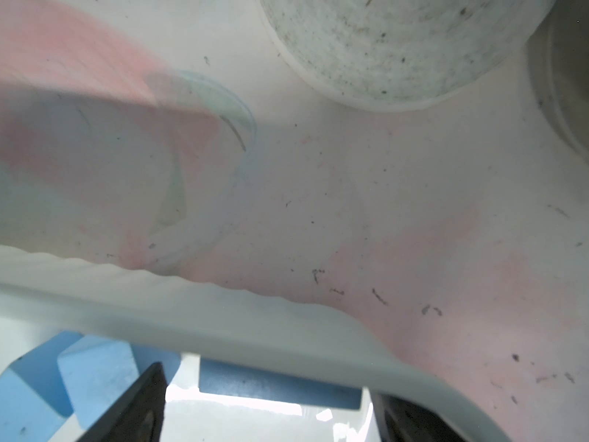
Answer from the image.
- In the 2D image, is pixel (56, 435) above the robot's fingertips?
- No.
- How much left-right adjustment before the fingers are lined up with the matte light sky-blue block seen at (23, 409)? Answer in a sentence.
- I'd say 9.4 cm to the left.
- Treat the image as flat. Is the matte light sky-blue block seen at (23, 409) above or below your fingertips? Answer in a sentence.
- The matte light sky-blue block seen at (23, 409) appears below the fingertips in the image.
